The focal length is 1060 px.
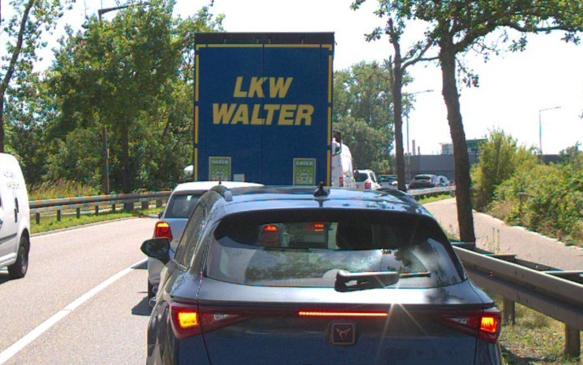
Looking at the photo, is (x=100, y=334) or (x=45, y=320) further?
(x=45, y=320)

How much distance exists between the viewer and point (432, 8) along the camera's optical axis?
15.1m

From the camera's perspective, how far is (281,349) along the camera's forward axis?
14.7ft

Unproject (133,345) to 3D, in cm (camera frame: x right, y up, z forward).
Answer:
(-143, -140, 943)

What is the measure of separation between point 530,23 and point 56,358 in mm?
9442

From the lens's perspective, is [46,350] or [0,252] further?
[0,252]

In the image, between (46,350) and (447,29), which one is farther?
(447,29)

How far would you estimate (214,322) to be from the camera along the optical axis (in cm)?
458

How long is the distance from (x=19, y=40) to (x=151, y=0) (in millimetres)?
11481

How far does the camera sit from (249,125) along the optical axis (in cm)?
1942

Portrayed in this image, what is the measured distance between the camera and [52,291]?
1368cm

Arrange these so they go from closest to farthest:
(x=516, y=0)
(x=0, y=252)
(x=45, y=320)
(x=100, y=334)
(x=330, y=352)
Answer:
(x=330, y=352), (x=100, y=334), (x=45, y=320), (x=0, y=252), (x=516, y=0)

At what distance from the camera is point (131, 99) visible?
4039cm

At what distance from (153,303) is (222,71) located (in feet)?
24.4

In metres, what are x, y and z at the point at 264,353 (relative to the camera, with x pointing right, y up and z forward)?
(-0.11, -0.69, 4.49)

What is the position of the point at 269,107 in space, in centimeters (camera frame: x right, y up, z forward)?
(-40, 131, 1941)

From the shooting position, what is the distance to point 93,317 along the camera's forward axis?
1134 cm

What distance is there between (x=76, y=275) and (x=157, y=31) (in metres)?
24.9

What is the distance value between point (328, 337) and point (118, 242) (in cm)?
1951

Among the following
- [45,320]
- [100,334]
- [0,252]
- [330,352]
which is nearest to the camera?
[330,352]

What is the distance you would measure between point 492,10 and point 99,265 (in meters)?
7.52

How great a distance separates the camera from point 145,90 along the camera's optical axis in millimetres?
41185

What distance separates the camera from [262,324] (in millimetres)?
4526
